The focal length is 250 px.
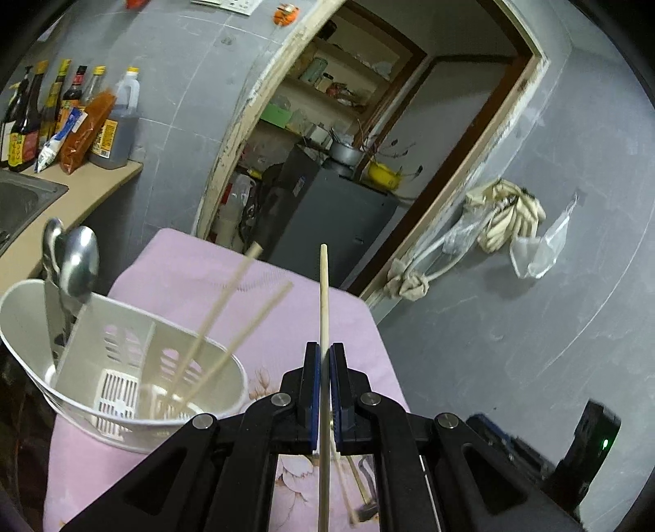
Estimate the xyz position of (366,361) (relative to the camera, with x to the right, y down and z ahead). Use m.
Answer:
(0.075, 0.132, 0.422)

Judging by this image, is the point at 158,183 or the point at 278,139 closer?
the point at 158,183

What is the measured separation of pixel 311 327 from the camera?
40.7cm

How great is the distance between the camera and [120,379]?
0.168 meters

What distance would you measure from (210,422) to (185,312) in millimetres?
259

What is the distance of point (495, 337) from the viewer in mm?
647

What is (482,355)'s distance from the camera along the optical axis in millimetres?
669

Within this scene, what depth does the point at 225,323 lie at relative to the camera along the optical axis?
31.2cm

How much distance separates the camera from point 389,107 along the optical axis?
149.7cm

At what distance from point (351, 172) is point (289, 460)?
50.00 inches

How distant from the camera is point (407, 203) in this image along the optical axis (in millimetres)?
1187

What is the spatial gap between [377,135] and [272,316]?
1.768 metres

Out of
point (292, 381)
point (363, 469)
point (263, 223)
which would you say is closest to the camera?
point (292, 381)

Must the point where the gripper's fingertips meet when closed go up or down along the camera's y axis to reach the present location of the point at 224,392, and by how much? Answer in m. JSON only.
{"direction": "down", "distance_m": 0.041}

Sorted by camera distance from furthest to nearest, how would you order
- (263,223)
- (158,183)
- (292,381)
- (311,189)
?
1. (263,223)
2. (311,189)
3. (158,183)
4. (292,381)

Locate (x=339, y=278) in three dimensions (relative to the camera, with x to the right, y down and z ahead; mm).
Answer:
(90, -42, 1449)

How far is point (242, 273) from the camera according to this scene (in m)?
0.405

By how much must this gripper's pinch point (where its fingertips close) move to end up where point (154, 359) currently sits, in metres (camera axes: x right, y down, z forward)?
(-0.130, 0.022, 0.026)

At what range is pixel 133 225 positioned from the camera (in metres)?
0.577

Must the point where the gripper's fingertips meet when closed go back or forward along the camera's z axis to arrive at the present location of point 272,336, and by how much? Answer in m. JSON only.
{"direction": "forward", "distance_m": 0.215}

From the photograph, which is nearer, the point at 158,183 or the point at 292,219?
the point at 158,183

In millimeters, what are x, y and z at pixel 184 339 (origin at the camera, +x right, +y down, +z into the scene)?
(-93, 36, 148)

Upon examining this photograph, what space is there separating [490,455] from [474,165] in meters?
0.949

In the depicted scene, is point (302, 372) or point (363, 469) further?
point (363, 469)

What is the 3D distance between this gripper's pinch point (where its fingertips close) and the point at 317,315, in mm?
311

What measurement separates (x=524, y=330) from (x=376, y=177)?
100.0cm

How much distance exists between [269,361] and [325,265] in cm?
19.9
